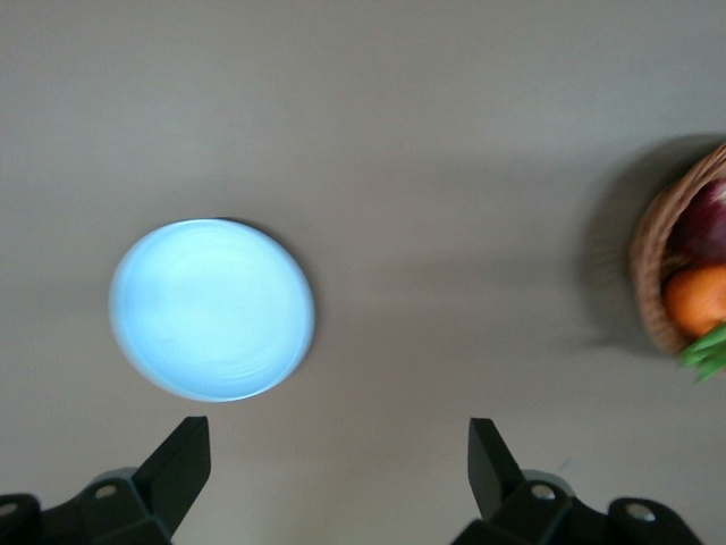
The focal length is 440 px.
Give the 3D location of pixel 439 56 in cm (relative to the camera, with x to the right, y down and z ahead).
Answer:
(6.9, -21.0, 41.5)

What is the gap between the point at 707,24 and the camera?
417 millimetres

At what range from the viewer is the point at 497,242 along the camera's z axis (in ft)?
1.53

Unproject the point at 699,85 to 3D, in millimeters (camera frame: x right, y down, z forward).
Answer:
(329, -189, 432)

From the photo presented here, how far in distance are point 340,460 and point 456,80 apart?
443 millimetres

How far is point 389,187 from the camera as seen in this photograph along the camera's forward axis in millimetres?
446

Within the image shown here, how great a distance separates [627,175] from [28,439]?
73.0cm

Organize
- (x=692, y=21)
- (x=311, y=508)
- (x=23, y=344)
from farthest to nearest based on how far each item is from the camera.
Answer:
1. (x=311, y=508)
2. (x=23, y=344)
3. (x=692, y=21)

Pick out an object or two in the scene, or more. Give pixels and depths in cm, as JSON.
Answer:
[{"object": "blue plate", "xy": [212, 310], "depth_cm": 46.7}]

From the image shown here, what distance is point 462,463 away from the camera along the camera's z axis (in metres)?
0.54

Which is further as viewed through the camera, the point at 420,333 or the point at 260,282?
the point at 420,333

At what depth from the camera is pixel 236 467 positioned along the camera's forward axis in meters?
0.53

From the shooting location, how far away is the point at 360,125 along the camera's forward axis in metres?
0.43

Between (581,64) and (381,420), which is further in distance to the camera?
(381,420)

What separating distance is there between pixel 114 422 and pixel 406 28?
529 mm

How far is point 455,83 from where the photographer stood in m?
0.42

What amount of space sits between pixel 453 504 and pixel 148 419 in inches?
15.32

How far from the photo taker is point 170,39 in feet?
1.31
